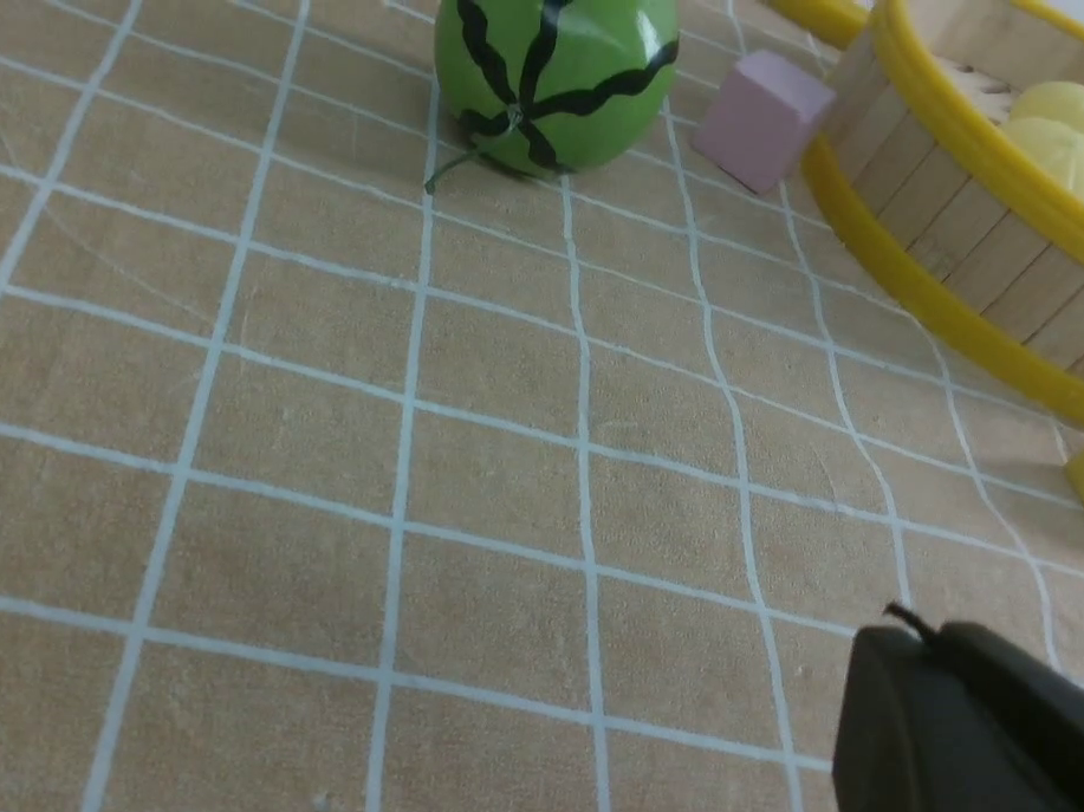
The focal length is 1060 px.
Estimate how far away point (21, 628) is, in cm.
19.2
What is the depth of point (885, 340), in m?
0.382
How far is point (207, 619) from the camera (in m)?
0.208
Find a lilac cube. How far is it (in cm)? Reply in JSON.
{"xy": [768, 108], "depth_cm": 39.6}
